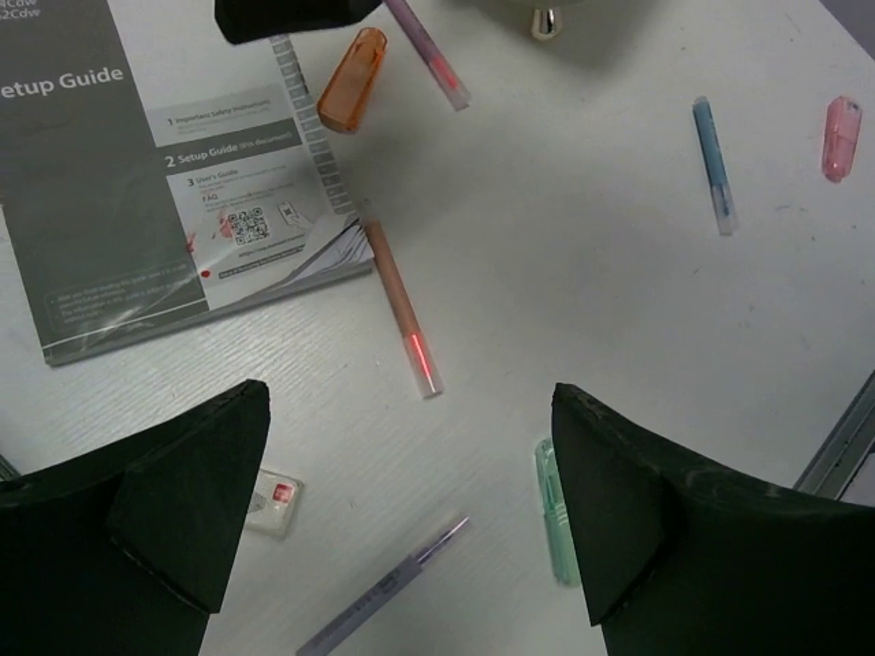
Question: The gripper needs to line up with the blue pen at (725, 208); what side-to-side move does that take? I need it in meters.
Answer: Right: 0.240 m

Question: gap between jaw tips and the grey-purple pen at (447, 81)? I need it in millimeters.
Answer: 311 mm

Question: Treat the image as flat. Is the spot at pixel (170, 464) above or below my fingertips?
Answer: Below

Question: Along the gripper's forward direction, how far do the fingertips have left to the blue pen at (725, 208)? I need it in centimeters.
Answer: 26.4 cm

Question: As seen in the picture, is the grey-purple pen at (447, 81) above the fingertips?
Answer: Yes

